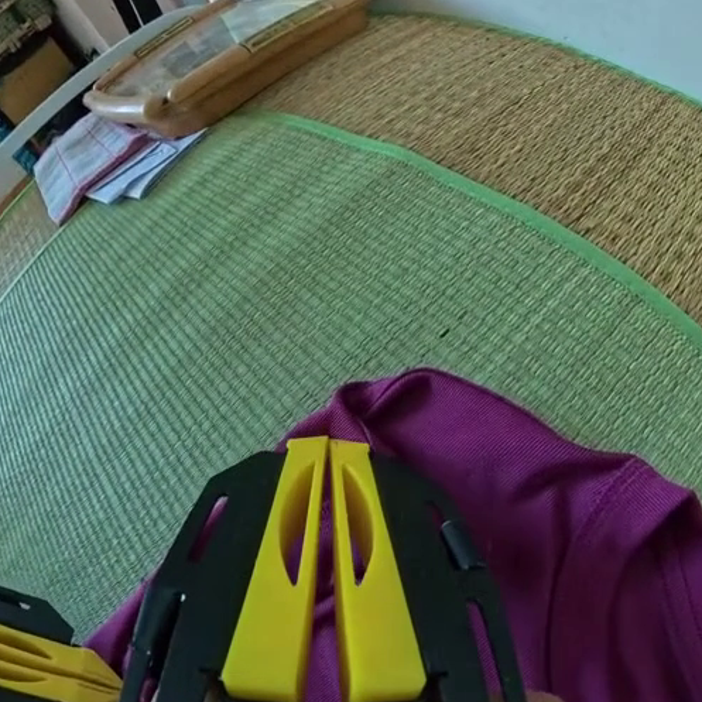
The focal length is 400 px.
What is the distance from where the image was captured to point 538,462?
0.198 metres

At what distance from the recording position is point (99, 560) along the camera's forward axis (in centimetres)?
26.3

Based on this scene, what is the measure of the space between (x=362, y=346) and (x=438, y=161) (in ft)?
0.706

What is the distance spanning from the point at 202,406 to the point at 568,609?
0.295m

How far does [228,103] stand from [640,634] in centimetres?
72.5

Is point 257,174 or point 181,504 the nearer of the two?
point 181,504

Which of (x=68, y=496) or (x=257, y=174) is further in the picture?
(x=257, y=174)

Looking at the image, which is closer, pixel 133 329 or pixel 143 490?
pixel 143 490

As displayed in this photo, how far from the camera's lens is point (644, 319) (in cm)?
24.9

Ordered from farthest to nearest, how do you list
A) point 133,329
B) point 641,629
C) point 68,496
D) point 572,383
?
point 133,329
point 68,496
point 572,383
point 641,629

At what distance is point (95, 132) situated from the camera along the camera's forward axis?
664 millimetres

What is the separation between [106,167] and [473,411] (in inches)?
25.99

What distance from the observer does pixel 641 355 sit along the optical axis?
23.9 centimetres

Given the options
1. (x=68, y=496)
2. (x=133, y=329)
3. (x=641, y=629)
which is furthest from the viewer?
(x=133, y=329)

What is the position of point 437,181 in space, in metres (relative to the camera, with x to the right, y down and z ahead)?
(0.079, -0.159, 0.358)

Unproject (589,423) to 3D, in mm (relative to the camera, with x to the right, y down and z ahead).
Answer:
(152, 38, 226)

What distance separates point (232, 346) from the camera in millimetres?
326

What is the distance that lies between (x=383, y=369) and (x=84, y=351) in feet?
1.099

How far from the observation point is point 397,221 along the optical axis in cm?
34.5

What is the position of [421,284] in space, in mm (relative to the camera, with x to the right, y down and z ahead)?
(53, -52, 306)

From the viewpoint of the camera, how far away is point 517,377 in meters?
0.251

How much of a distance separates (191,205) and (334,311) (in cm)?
26.1

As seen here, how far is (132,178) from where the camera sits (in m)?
0.521
